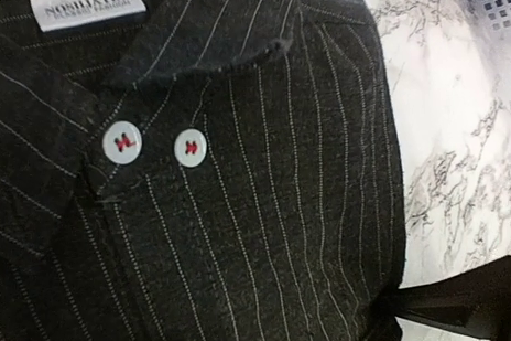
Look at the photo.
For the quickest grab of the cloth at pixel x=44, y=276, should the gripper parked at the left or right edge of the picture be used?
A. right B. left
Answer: B
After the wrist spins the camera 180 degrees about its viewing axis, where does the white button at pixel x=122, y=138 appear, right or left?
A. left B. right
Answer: B
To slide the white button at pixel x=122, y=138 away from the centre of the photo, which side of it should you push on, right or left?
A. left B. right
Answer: B
